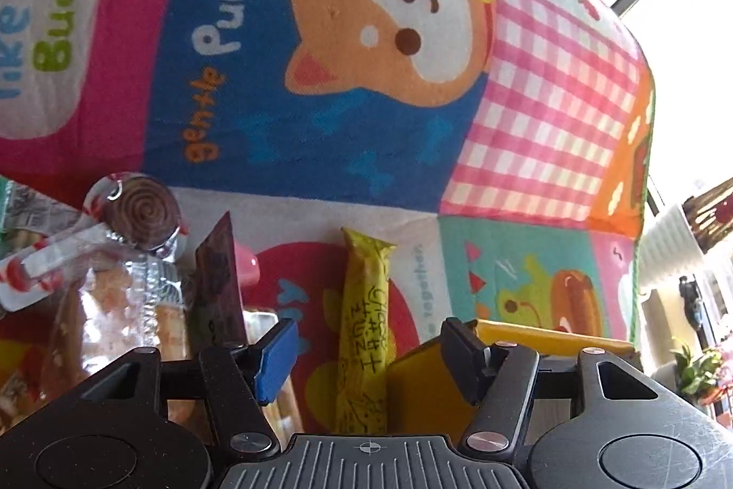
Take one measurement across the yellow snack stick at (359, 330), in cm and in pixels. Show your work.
Physical size ≈ 2.6 cm
Edges: (340, 330), (389, 332)
Apparent size = √((389 - 340)² + (332 - 330)²) = 49 px
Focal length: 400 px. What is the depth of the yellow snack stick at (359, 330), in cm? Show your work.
Depth = focal length · physical size / apparent size = 400 · 2.6 / 49 = 21.2 cm
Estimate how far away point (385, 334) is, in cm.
21.6
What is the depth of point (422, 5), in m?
0.21
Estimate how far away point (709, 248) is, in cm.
114.2
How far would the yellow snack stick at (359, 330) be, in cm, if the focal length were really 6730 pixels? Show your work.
Depth = focal length · physical size / apparent size = 6730 · 2.6 / 49 = 357.1 cm
